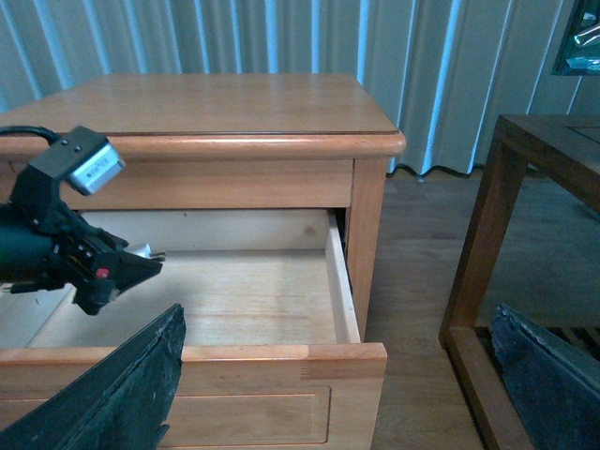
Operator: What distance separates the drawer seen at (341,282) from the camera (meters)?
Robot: 0.382 meters.
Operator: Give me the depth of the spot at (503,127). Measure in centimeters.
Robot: 53.5 centimeters.
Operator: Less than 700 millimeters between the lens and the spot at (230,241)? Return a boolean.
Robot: True
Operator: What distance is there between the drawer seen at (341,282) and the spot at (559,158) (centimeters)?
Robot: 28.8 centimeters.
